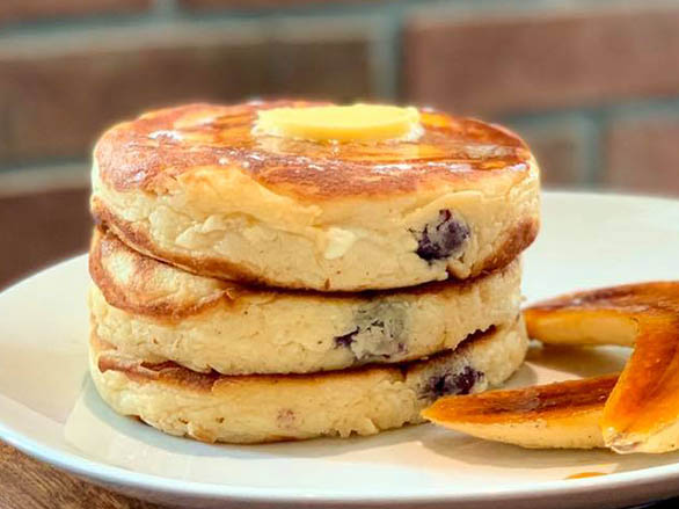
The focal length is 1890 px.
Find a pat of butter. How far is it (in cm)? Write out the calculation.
Position in the image: (338, 122)
Edges: (255, 125), (417, 121)
Apparent size = √((417 − 255)² + (125 − 121)²) = 162 px
Actual size ≈ 4.1 cm
Depth = focal length × actual size ÷ apparent size = 1890 × 4.1 ÷ 162 = 47.8 cm
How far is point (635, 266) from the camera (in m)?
0.56
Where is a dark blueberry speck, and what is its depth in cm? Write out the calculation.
Position in the image: (442, 237)
Edges: (418, 255), (461, 222)
Apparent size = √((461 − 418)² + (255 − 222)²) = 54 px
Actual size ≈ 1.3 cm
Depth = focal length × actual size ÷ apparent size = 1890 × 1.3 ÷ 54 = 45.5 cm
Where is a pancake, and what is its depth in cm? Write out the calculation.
Position in the image: (316, 198)
Edges: (94, 188), (535, 212)
Apparent size = √((535 − 94)² + (212 − 188)²) = 442 px
Actual size ≈ 10.3 cm
Depth = focal length × actual size ÷ apparent size = 1890 × 10.3 ÷ 442 = 44.0 cm
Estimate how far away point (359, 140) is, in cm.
47.0
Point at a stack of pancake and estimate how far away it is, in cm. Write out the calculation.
Position in the image: (305, 268)
Edges: (89, 292), (534, 237)
Apparent size = √((534 − 89)² + (292 − 237)²) = 448 px
Actual size ≈ 10.5 cm
Depth = focal length × actual size ÷ apparent size = 1890 × 10.5 ÷ 448 = 44.3 cm
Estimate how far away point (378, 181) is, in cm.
43.4
